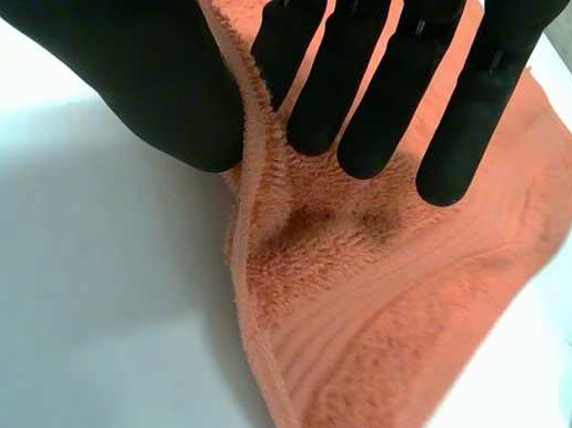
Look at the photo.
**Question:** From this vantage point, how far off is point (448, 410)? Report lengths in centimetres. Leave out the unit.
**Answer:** 17.1

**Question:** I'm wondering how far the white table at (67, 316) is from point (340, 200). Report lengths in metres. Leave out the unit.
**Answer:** 0.102

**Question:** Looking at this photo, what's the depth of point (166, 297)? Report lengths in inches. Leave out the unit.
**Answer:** 5.1

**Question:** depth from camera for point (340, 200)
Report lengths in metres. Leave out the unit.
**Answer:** 0.174

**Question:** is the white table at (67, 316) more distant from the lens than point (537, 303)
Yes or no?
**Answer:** no

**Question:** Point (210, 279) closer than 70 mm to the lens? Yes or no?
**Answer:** no

